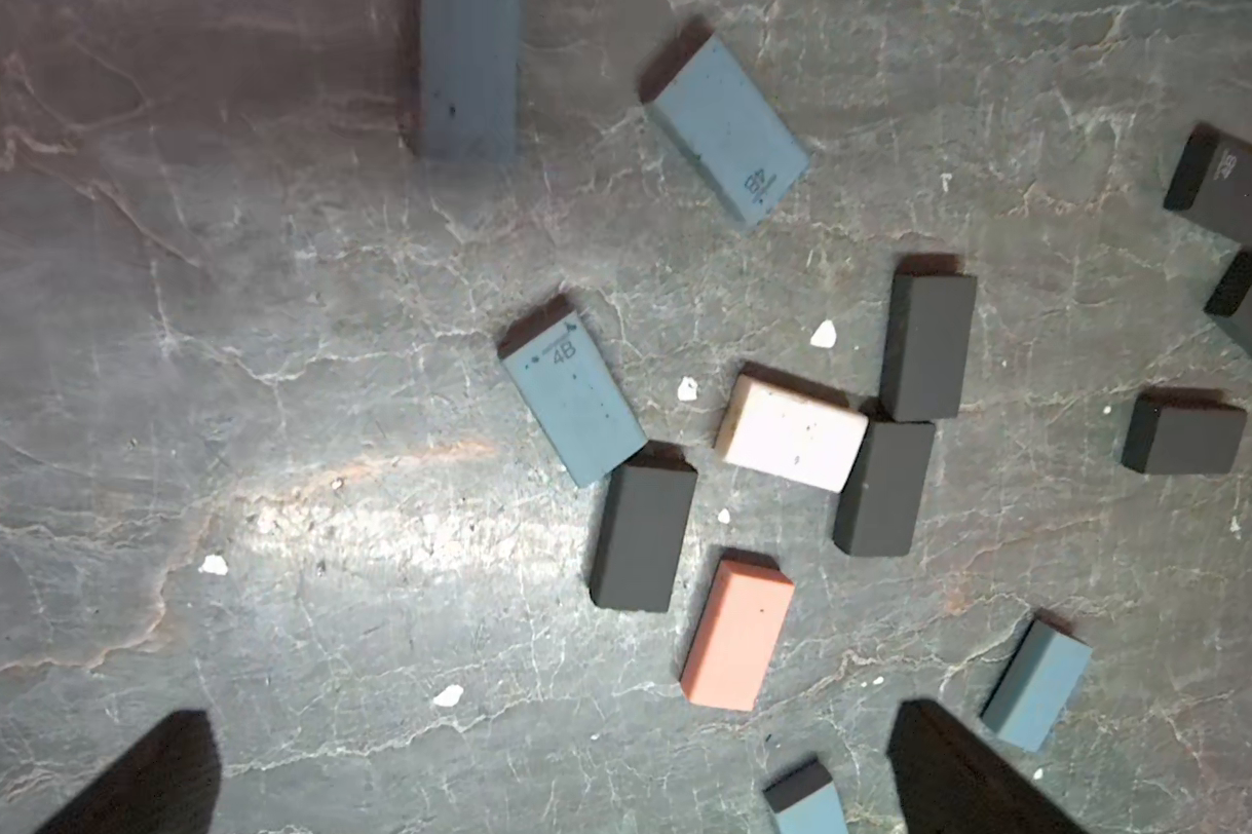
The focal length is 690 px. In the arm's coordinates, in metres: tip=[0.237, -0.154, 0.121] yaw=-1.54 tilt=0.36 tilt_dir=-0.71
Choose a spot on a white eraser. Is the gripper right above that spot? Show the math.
White eraser: pixel (789, 436)
Going straight down, the gripper lands at: (458, 453)
Gap right in the image ≈ 0.101 m
Gap up in the image ≈ 0.000 m
Image right, in the arm's axes = (cos(yaw), sin(yaw)) = (cos(-1.54), sin(-1.54)) = (0.031, -1.000)
Image up, in the arm's axes = (-sin(yaw), cos(yaw)) = (1.000, 0.031)
Move = gap right × image right + gap up × image up = 0.101 × (0.031, -1.000) + 0.000 × (1.000, 0.031) = (0.003, -0.101) m
Goal = tip + move = (0.237, -0.154) + (0.003, -0.101) = (0.240, -0.255) m
Length of the move = √(0.003² + (-0.101)²) = 0.101 m
Lined up (within 0.02 m)? 0.101 ≥ 0.02, so no
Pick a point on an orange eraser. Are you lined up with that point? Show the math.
Orange eraser: pixel (748, 602)
Going straight down, the gripper lands at: (458, 453)
Gap right in the image ≈ 0.091 m
Gap up in the image ≈ -0.053 m
Image right, in the arm's axes = (cos(yaw), sin(yaw)) = (cos(-1.54), sin(-1.54)) = (0.031, -1.000)
Image up, in the arm's axes = (-sin(yaw), cos(yaw)) = (1.000, 0.031)
Move = gap right × image right + gap up × image up = 0.091 × (0.031, -1.000) + (-0.053) × (1.000, 0.031) = (-0.050, -0.093) m
Goal = tip + move = (0.237, -0.154) + (-0.050, -0.093) = (0.187, -0.247) m
Length of the move = √((-0.050)² + (-0.093)²) = 0.106 m
Lined up (within 0.02 m)? 0.106 ≥ 0.02, so no
